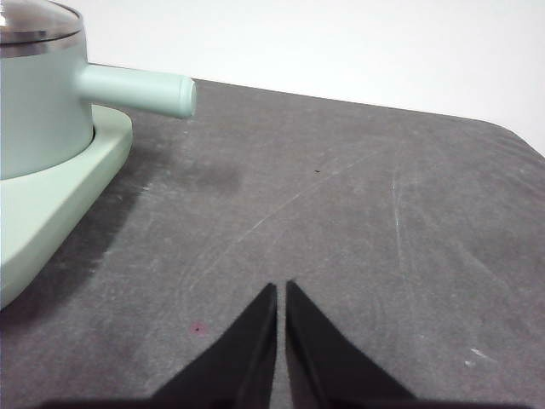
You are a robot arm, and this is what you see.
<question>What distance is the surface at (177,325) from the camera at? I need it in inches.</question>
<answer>9.8 in</answer>
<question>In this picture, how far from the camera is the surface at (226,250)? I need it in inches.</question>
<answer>12.4 in</answer>
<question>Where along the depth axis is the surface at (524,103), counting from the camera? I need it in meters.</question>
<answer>0.696 m</answer>
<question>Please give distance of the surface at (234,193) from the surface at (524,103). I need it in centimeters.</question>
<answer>60.1 cm</answer>
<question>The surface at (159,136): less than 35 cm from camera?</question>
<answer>no</answer>
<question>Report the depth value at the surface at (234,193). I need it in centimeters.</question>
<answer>38.9 cm</answer>
